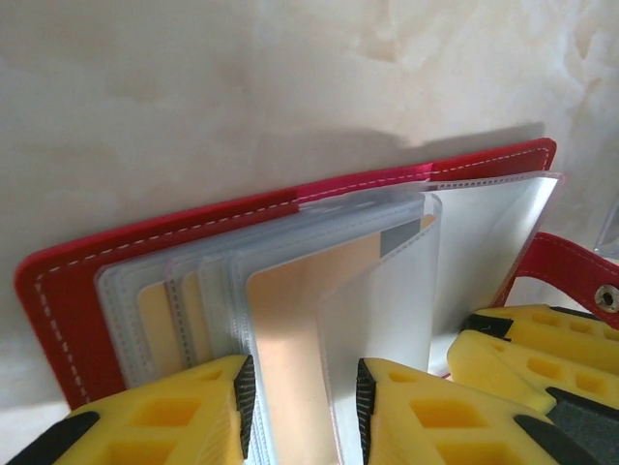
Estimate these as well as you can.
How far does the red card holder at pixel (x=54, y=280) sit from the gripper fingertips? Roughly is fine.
Approximately 59 mm
